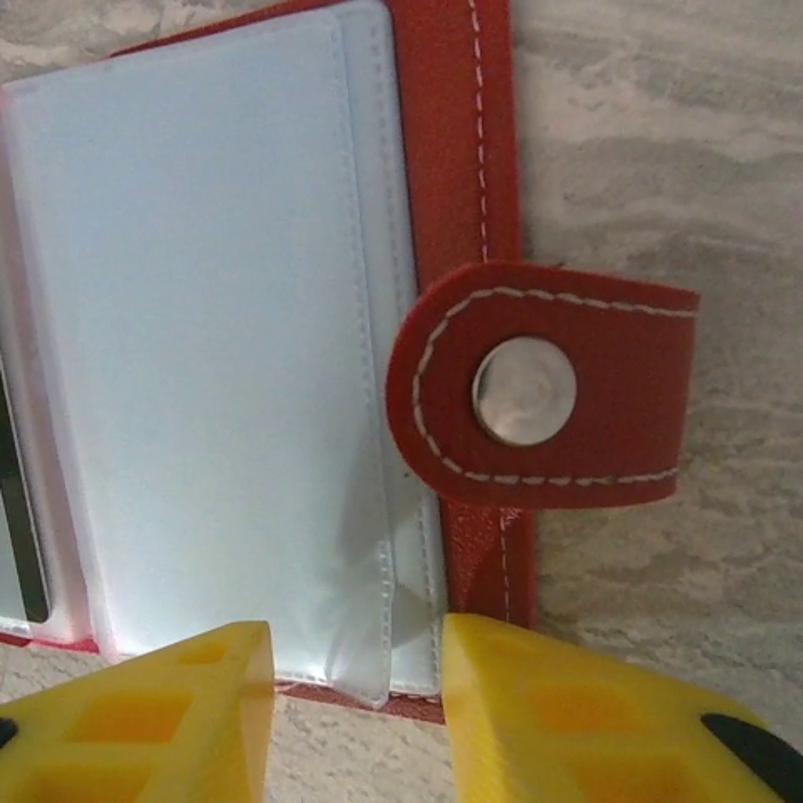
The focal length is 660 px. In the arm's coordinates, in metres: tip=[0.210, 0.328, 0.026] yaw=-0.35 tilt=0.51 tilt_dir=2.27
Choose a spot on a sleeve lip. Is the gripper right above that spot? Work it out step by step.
Sleeve lip: pixel (337, 643)
Spot straight below the gripper: (381, 621)
Error right in the picture ~ -0.007 m
Error up in the picture ~ -0.006 m
Picture right, in the arm's axes = (cos(yaw), sin(yaw)) = (cos(-0.35), sin(-0.35)) = (0.939, -0.343)
Picture up, in the arm's axes = (-sin(yaw), cos(yaw)) = (0.343, 0.939)
Move = error right * picture right + error up * picture up = -0.007 * (0.939, -0.343) + (-0.006) * (0.343, 0.939) = (-0.009, -0.003) m
Target = tip + move = (0.210, 0.328) + (-0.009, -0.003) = (0.201, 0.325) m
Length of the move = sqrt((-0.009)**2 + (-0.003)**2) = 0.009 m
Lined up (within 0.02 m)? 0.009 < 0.02, so yes
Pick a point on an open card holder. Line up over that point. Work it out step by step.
Open card holder: pixel (459, 101)
Spot straight below the gripper: (381, 621)
Error right in the picture ~ 0.012 m
Error up in the picture ~ 0.074 m
Picture right, in the arm's axes = (cos(yaw), sin(yaw)) = (cos(-0.35), sin(-0.35)) = (0.939, -0.343)
Picture up, in the arm's axes = (-sin(yaw), cos(yaw)) = (0.343, 0.939)
Move = error right * picture right + error up * picture up = 0.012 * (0.939, -0.343) + 0.074 * (0.343, 0.939) = (0.037, 0.065) m
Target = tip + move = (0.210, 0.328) + (0.037, 0.065) = (0.247, 0.393) m
Length of the move = sqrt(0.037**2 + 0.065**2) = 0.075 m
Lined up to begin with (within 0.02 m)? 0.075 >= 0.02, so no
